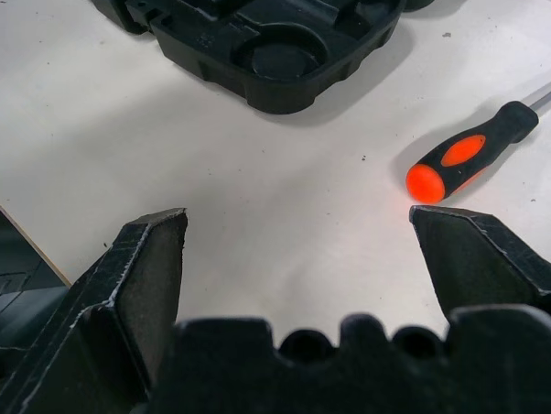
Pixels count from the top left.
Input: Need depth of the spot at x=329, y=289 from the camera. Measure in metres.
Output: 0.163
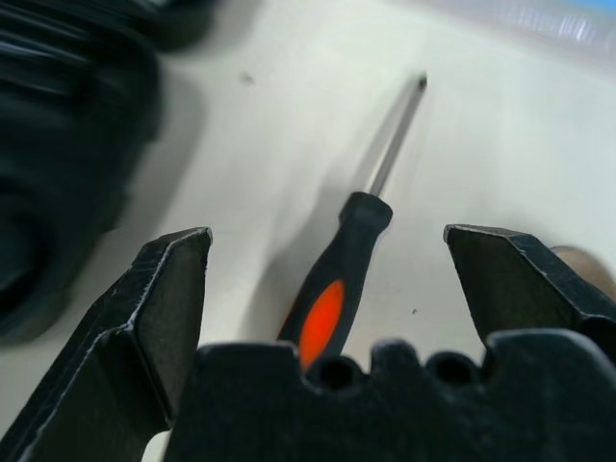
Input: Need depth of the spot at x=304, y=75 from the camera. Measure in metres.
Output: 0.189
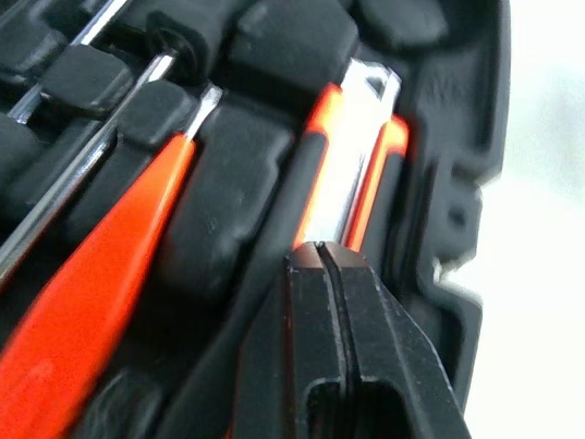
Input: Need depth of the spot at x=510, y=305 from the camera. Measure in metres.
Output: 0.112
